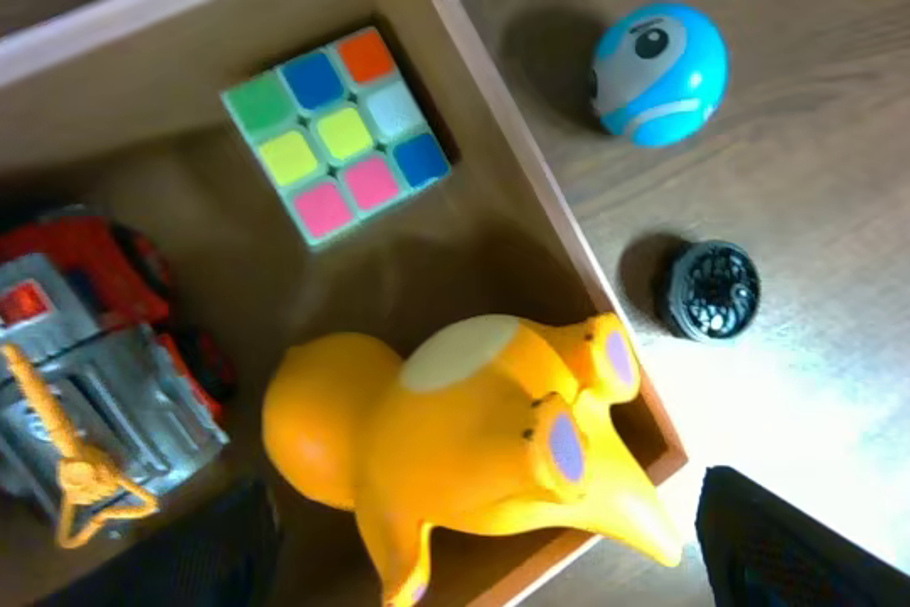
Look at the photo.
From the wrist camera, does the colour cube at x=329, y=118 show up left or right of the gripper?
Left
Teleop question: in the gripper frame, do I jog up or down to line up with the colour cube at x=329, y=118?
Up
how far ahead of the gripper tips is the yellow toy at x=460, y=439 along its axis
4.0 centimeters
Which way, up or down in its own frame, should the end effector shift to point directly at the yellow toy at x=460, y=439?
Down
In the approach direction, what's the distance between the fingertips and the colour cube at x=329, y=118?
12.0 centimeters
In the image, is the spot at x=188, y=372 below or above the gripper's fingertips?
Above
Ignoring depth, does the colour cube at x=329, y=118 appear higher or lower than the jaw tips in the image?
Higher
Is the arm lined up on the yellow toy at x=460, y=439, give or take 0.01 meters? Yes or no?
No
